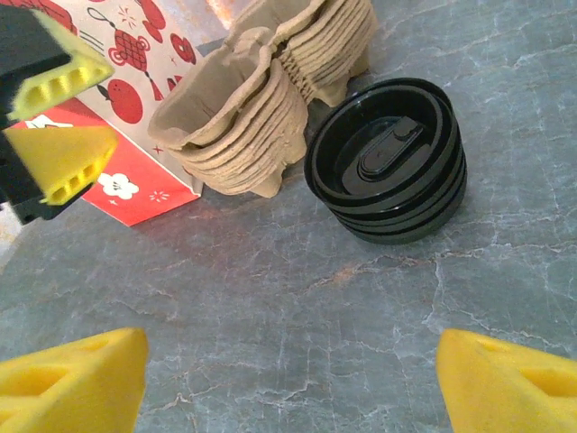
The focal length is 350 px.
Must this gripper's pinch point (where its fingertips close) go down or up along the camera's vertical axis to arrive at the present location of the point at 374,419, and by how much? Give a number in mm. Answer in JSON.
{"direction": "down", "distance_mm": 77}

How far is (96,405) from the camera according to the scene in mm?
71

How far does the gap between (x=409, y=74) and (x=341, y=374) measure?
253mm

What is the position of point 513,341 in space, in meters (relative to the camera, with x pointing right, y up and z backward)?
(0.113, -0.065, -0.178)

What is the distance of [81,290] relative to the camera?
392 mm

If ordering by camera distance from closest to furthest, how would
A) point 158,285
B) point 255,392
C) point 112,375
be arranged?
point 112,375
point 255,392
point 158,285

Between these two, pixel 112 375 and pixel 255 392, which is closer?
pixel 112 375

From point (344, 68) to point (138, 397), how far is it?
27.2 centimetres

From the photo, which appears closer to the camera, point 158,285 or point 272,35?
point 272,35

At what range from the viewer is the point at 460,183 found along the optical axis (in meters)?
0.202

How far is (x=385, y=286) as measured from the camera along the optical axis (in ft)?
0.738

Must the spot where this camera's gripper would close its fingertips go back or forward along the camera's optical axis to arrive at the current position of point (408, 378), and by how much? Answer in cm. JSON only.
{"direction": "forward", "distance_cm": 9.9}

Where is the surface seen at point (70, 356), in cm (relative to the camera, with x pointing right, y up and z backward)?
(-4.7, -3.0, -7.4)

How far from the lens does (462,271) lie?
0.677ft

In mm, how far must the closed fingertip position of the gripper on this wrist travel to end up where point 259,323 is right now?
172

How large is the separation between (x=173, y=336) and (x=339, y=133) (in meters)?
0.211

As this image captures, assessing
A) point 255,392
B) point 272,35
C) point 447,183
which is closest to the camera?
point 447,183

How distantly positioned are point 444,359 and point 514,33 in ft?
0.965

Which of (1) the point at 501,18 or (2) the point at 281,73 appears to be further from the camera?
(1) the point at 501,18

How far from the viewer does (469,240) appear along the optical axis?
0.214 meters

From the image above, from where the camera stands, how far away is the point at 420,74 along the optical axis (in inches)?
12.00

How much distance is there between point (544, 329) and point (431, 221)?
75 mm

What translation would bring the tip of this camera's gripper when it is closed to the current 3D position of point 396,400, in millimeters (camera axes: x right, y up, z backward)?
(56, -66, -96)

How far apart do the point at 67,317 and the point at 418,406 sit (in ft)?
1.207

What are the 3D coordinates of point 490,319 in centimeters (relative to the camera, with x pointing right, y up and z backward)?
(10.6, -5.7, -18.7)

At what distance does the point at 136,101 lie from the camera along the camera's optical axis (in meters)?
0.318

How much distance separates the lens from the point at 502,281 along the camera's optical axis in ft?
0.635
